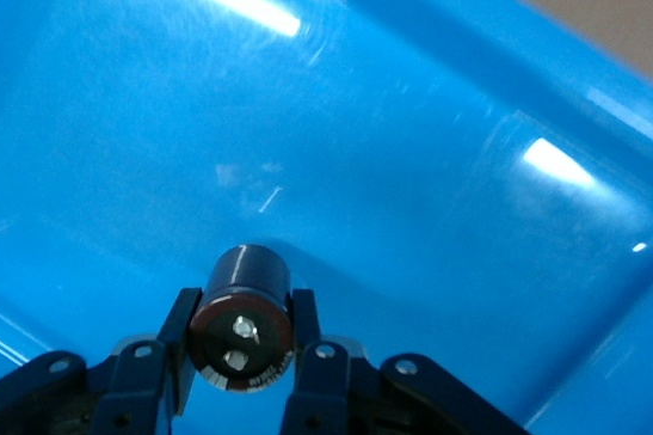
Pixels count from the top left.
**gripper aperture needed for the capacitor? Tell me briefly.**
Approximately 2.9 centimetres.

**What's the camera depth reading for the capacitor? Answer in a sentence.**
Its depth is about 13.7 centimetres.

